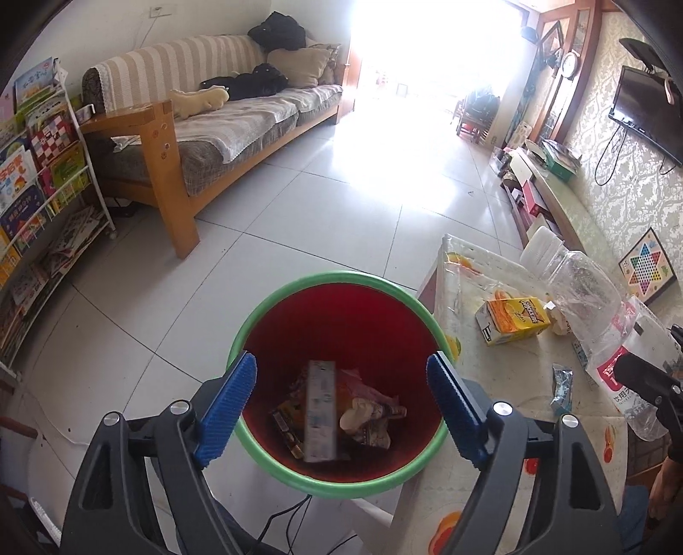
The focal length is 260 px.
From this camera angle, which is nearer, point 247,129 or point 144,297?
point 144,297

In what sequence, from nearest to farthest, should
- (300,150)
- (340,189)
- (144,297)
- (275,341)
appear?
(275,341), (144,297), (340,189), (300,150)

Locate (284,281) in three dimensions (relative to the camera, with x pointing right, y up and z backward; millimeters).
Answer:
(-198, 22, -891)

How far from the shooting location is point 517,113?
207.0cm

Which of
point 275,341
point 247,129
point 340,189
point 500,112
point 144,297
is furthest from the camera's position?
point 500,112

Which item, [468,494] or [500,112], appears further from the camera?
[500,112]

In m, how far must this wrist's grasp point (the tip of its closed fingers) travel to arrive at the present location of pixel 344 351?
0.28

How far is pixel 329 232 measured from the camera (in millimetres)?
1080

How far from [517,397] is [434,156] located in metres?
2.13

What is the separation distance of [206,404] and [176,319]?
821mm

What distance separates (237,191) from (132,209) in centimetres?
59.0

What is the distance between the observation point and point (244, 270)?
35.12 inches

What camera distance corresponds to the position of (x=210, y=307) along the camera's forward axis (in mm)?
780

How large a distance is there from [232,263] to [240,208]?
35.0 cm

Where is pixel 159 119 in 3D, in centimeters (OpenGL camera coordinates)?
(-51.8, 47.5, -49.2)

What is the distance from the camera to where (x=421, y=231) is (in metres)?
1.20

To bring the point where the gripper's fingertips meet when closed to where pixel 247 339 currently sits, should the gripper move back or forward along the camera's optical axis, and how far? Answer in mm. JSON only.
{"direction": "forward", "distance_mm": 135}

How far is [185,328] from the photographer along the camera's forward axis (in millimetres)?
717

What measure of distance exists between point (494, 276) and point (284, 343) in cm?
37.2

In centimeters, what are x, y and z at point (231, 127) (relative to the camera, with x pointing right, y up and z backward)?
(-43.4, 62.7, -82.7)

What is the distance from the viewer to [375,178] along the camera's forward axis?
145.2 centimetres

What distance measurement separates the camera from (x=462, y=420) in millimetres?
72

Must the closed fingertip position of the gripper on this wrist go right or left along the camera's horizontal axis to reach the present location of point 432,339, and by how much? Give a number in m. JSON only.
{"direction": "right", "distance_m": 0.105}

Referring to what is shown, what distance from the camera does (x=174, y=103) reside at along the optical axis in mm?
855

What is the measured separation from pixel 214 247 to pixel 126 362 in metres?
0.55

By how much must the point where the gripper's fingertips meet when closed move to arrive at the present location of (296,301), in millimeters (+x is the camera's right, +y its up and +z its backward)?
(-55, 18, -181)

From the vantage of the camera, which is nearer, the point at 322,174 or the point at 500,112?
the point at 322,174
